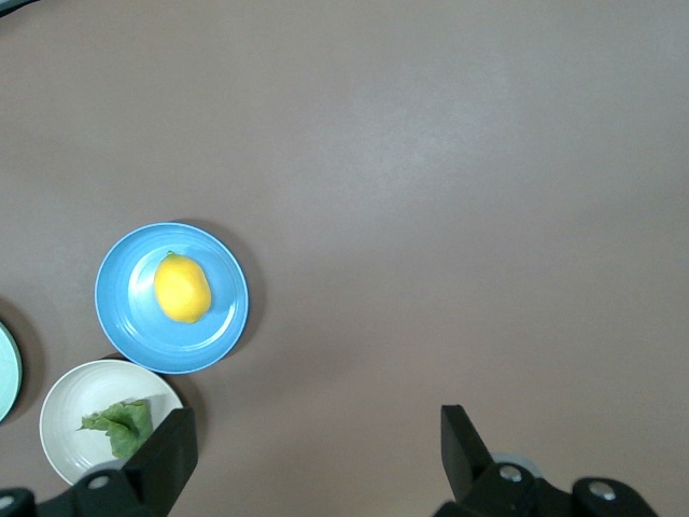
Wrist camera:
* **the lemon L/R:** left
